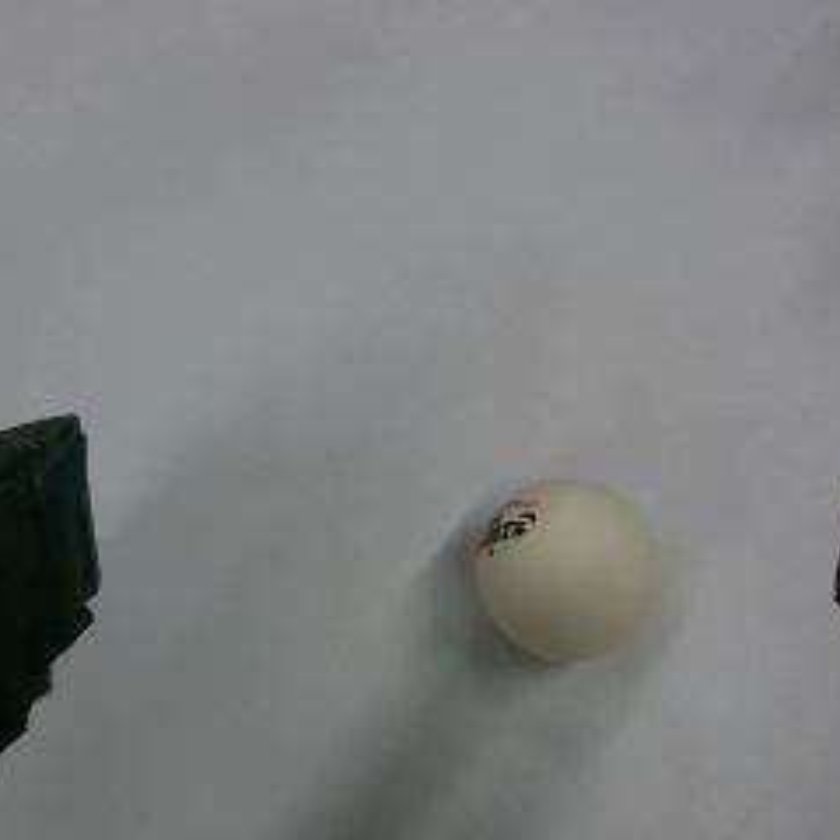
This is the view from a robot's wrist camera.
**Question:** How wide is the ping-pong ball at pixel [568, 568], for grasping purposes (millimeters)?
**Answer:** 40 mm

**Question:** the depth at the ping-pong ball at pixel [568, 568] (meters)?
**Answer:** Depth: 0.154 m.

